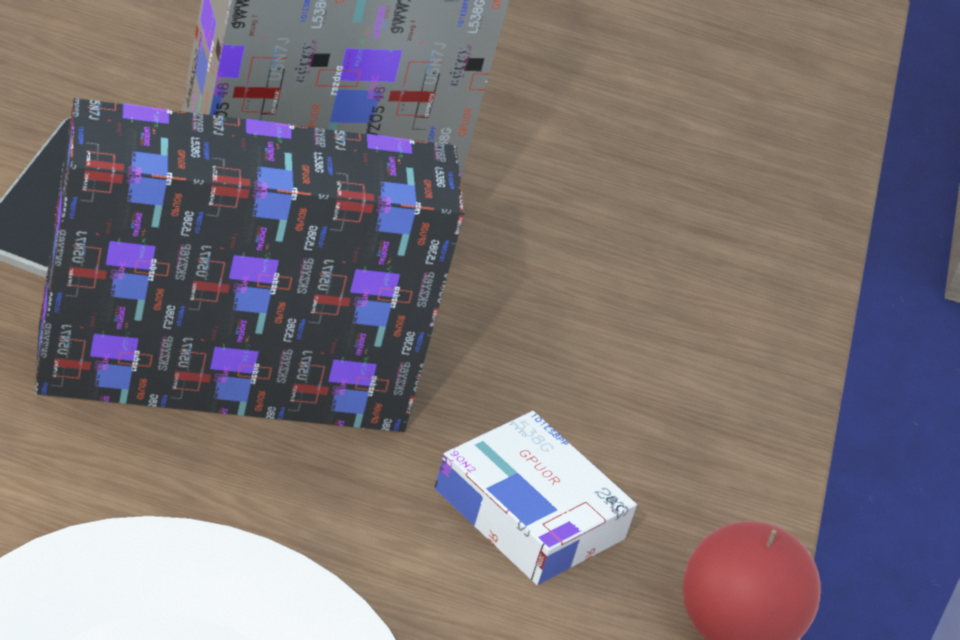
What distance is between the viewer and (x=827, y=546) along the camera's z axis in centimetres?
266.9

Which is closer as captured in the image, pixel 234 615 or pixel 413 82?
pixel 234 615

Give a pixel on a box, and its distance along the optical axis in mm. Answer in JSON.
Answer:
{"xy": [245, 266], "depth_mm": 1513}

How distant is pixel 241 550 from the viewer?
147.9 cm

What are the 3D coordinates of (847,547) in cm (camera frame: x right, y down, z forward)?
(34.4, 21.3, 267.4)

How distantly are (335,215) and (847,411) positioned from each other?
1407 millimetres

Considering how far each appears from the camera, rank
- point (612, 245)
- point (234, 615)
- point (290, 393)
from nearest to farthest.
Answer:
point (234, 615) < point (290, 393) < point (612, 245)

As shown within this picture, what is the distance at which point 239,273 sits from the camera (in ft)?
4.972

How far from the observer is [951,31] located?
11.154 ft

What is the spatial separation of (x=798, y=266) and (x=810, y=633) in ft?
2.774

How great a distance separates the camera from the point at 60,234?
1488 millimetres

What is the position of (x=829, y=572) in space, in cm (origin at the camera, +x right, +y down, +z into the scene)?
(32.3, 23.4, 264.2)

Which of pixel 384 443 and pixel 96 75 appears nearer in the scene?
pixel 384 443

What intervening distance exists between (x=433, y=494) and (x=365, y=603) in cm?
12.0

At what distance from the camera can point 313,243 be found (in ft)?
4.941

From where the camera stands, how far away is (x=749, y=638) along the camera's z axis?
1.491 metres

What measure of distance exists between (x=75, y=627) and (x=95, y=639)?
1.2cm

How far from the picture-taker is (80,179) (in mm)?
1466
